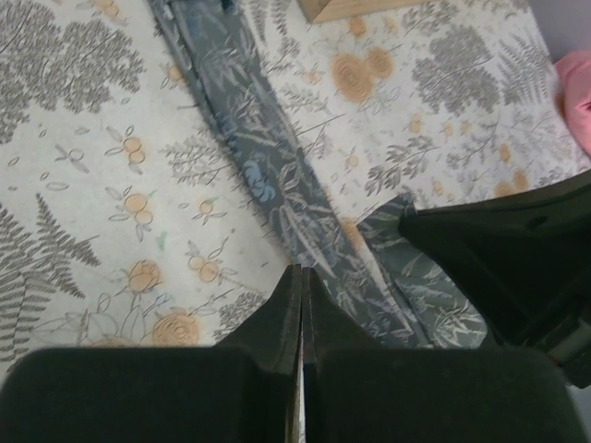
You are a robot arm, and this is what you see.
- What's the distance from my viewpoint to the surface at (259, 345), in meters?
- 0.078 m
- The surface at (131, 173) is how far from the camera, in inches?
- 9.6 in
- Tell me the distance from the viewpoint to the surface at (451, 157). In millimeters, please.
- 393 mm
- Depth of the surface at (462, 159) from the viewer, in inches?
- 15.8 in
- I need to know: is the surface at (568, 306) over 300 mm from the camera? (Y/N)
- N
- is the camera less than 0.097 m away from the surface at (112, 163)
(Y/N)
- N
